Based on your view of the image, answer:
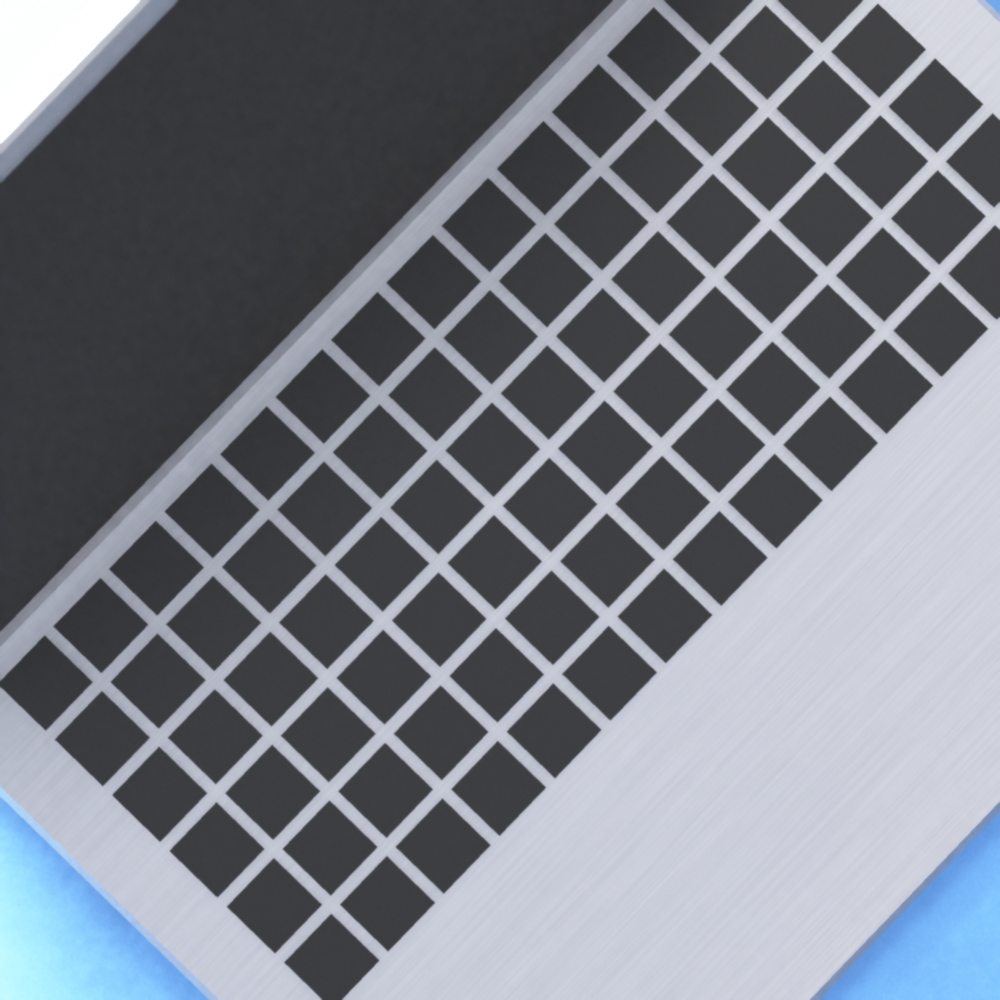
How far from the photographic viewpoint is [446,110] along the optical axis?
62.8 cm

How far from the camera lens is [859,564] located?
662 mm

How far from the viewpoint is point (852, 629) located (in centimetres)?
66.2

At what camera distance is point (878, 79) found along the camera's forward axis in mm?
665

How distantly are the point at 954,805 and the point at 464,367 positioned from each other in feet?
0.513

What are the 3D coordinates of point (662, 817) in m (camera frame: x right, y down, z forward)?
(0.039, 0.076, 0.661)

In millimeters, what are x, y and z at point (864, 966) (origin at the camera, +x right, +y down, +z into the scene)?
(88, 113, 672)

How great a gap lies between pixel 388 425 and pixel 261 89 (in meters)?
0.133

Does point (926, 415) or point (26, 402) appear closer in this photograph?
point (26, 402)

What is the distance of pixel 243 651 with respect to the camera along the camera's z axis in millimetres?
662

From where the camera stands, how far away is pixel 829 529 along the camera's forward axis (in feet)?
2.174

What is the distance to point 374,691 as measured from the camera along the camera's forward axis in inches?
26.01

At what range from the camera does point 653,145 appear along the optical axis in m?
0.664

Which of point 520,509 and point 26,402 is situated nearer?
point 26,402

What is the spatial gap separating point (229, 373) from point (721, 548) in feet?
0.406

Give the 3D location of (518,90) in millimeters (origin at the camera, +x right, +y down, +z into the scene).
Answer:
(4, -96, 653)

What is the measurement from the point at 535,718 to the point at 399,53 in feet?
0.548

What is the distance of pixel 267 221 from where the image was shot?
596 millimetres

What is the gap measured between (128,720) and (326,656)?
0.049 m

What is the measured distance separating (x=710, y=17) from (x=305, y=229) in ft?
0.392
